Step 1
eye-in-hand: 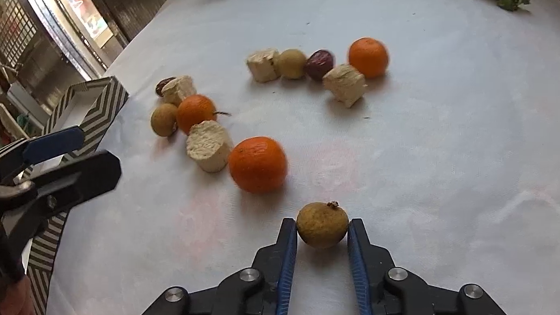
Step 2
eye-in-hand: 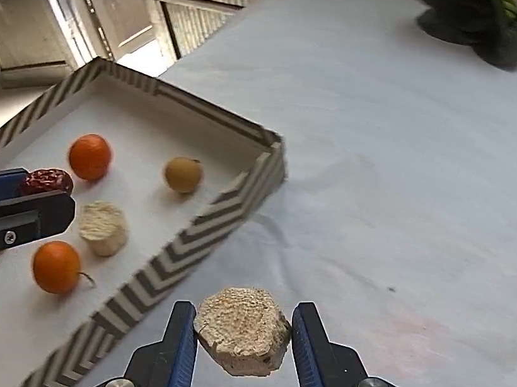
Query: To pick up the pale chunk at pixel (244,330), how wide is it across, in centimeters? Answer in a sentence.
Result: The real-world width of the pale chunk at pixel (244,330) is close to 2.5 cm.
